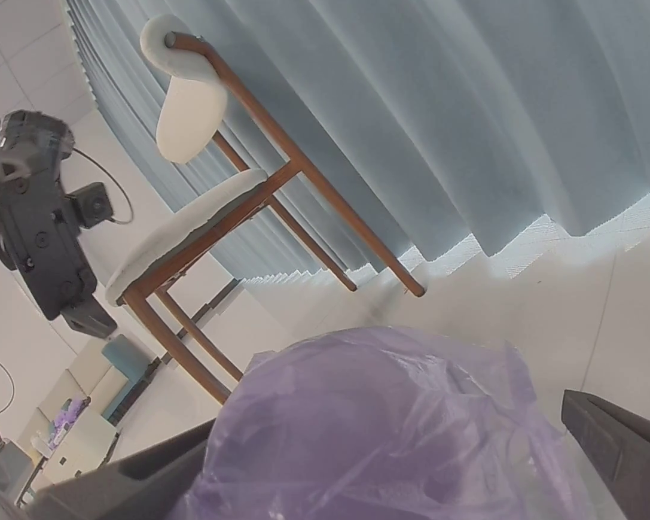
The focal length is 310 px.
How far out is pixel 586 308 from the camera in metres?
0.304

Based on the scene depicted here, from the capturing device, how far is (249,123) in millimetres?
852

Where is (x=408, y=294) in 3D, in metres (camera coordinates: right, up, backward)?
(0.195, -0.081, -0.712)

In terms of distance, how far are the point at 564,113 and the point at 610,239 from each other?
0.727 feet

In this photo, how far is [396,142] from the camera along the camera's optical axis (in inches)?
23.73

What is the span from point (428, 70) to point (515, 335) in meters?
0.428

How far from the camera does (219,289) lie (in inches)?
143.90

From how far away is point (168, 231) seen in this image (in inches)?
18.78

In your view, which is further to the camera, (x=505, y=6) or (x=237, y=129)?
(x=237, y=129)

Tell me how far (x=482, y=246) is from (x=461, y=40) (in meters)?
0.351

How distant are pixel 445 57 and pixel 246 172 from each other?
1.305ft

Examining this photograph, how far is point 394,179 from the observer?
2.076ft

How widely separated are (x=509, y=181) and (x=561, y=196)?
124 mm

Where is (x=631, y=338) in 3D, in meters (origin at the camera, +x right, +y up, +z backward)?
(0.331, -0.094, -0.226)

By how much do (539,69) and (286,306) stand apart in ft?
4.299

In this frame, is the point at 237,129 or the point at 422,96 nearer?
the point at 422,96

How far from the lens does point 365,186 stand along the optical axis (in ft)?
2.461

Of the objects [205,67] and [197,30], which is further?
[197,30]

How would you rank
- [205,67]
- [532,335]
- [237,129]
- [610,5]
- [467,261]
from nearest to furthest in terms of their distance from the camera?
1. [610,5]
2. [532,335]
3. [205,67]
4. [467,261]
5. [237,129]

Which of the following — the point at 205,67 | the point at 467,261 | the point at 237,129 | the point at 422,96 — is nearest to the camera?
the point at 422,96

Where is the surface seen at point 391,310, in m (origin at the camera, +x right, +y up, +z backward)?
(0.153, -0.118, -0.708)

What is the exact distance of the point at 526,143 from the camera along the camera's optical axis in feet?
1.104

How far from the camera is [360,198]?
0.776m
